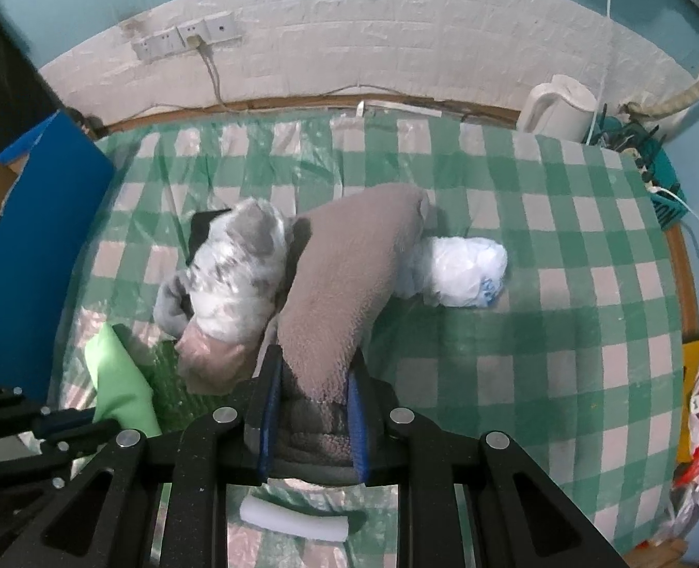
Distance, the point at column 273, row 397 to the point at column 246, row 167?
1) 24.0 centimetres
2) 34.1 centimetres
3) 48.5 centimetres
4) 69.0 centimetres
1)
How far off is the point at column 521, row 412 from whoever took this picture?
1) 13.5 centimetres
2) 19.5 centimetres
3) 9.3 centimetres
2)
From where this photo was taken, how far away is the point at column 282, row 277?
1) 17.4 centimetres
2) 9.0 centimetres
1)
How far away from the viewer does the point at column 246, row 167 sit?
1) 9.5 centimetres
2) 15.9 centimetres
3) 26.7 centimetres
3)
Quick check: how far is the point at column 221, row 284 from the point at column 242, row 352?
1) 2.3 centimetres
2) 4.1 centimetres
2)
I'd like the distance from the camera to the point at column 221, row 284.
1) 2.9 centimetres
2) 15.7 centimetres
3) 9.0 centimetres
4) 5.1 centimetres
2)
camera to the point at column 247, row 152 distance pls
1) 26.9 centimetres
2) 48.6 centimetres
1)
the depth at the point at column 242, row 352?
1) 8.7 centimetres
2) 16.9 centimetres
2)
